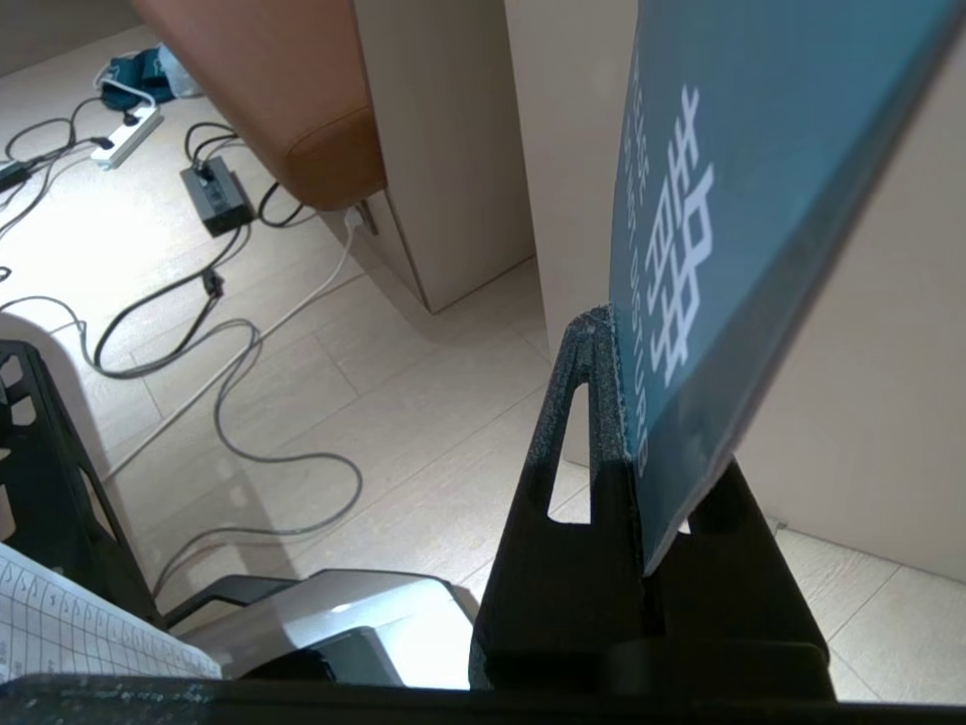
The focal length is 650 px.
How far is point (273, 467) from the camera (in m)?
1.10
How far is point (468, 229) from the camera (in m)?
1.17
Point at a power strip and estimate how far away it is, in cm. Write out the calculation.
Location: (129, 134)
Opposite edges: (100, 165), (156, 107)
Span in pixels = sqrt((156 - 100)^2 + (165 - 107)^2) = 81 px
Physical span: about 21.5 cm
Depth = focal length * physical span / span in pixels = 650 * 21.5 / 81 = 172.5 cm
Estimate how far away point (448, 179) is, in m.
1.08
